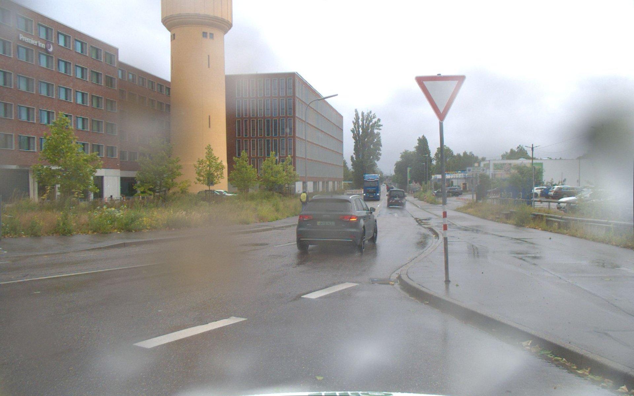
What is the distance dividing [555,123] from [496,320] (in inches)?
140

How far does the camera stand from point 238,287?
8272 mm

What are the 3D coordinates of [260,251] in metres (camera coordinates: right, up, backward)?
(-1.54, -1.34, -13.20)

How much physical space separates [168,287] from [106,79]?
2764 inches

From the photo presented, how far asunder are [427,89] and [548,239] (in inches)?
322

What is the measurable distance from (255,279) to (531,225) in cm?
1560

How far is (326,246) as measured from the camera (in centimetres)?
1291

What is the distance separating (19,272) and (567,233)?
15.2 m

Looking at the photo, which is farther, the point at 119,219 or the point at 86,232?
the point at 119,219

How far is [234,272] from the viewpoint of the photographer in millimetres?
10002

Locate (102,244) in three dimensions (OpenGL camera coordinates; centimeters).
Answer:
(-634, -136, -1539)

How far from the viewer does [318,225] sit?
13.1 meters

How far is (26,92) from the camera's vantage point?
57.0 m

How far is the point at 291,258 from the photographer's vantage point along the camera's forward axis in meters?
12.1

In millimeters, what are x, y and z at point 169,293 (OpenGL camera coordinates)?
(-2201, -1364, -7689)

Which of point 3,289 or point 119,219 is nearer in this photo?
point 3,289

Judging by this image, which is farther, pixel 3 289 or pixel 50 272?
pixel 3 289

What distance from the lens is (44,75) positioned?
5981cm

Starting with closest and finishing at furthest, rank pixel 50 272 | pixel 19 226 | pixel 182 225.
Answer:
pixel 50 272 < pixel 19 226 < pixel 182 225

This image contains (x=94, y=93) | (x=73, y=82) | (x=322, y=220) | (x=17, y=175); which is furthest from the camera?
(x=94, y=93)

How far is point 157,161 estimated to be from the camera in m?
38.8

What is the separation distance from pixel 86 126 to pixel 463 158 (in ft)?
157

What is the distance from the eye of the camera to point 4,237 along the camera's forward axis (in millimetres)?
15734
